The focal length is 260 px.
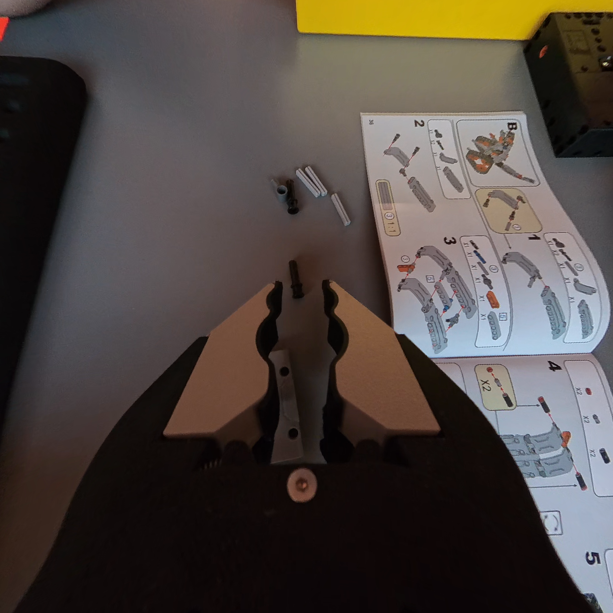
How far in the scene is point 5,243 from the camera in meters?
0.143

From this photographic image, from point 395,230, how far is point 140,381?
176mm

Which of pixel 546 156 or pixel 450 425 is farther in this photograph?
pixel 546 156

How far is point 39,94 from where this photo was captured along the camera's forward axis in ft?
0.533

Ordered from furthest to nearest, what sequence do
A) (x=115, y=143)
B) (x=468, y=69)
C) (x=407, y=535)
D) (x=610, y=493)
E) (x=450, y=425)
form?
(x=468, y=69)
(x=115, y=143)
(x=610, y=493)
(x=450, y=425)
(x=407, y=535)

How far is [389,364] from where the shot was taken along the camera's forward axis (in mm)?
82

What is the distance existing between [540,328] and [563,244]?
56 millimetres

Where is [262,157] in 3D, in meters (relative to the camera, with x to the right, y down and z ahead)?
(-0.031, -0.105, 0.182)

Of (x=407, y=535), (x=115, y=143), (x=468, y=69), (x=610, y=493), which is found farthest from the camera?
(x=468, y=69)

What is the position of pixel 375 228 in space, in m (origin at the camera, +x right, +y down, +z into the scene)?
(0.046, -0.052, 0.172)

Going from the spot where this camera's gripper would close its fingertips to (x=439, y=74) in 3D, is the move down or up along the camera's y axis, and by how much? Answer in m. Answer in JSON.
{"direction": "up", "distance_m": 0.171}

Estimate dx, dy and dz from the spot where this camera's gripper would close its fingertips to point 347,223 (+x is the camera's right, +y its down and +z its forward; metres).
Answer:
(0.029, -0.042, 0.017)

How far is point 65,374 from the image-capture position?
0.145m

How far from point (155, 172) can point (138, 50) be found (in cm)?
11.3

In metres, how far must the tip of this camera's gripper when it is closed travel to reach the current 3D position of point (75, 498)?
0.122

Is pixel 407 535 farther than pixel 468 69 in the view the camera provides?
No

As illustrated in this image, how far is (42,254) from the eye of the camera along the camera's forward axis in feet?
0.513

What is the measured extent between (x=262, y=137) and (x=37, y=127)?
0.450 feet

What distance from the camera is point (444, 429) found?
0.064 meters

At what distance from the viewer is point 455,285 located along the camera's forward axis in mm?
147

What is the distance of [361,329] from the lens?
9.7 centimetres

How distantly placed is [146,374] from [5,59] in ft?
0.746

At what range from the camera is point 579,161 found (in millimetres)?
188

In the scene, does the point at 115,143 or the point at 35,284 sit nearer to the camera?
the point at 35,284

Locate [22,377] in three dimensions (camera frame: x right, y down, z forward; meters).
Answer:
(-0.159, 0.040, 0.144)

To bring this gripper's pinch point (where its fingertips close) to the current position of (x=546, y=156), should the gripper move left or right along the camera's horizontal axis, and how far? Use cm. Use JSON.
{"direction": "right", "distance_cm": 17.8}
